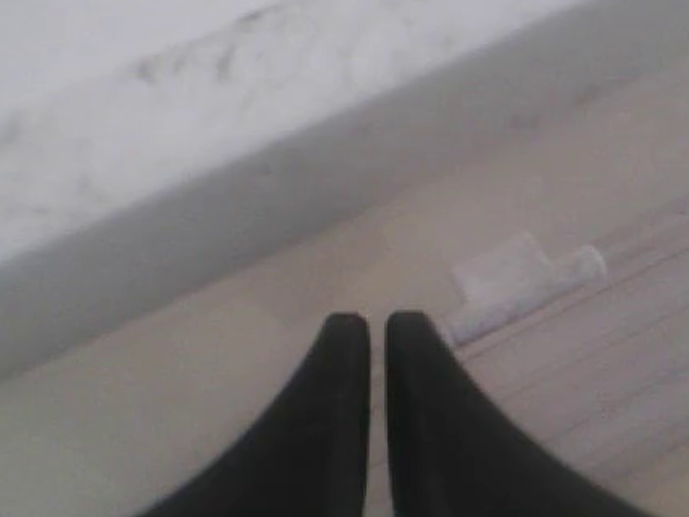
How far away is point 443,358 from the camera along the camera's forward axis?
0.101m

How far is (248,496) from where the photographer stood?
2.77 inches

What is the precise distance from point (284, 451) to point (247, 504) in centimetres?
1.2

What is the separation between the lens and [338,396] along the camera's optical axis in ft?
0.306

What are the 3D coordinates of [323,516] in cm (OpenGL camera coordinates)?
(-0.2, -2.0, -6.5)

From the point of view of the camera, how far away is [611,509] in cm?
6.7

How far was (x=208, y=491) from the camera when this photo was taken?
7.3 centimetres

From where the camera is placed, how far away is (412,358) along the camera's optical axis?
102 millimetres

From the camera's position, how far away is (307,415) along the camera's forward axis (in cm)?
8.8

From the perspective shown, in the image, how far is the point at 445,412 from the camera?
8.8 cm

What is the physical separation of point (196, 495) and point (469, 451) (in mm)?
26

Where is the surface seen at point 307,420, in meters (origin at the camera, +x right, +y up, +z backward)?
(-0.004, -0.017, -0.087)

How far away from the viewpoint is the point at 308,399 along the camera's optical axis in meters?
0.092

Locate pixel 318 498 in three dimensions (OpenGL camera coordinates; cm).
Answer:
(-0.2, -2.0, -6.9)
